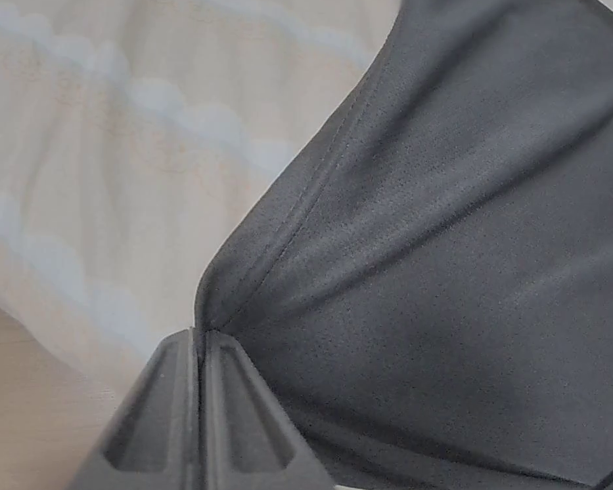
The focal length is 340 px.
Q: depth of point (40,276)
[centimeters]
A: That's 9.4 centimeters.
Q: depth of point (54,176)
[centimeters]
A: That's 9.6 centimeters.
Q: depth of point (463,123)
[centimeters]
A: That's 14.4 centimeters.
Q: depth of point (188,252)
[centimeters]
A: That's 10.6 centimeters.
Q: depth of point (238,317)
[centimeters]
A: That's 10.9 centimeters.
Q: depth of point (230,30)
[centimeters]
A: That's 13.3 centimeters.
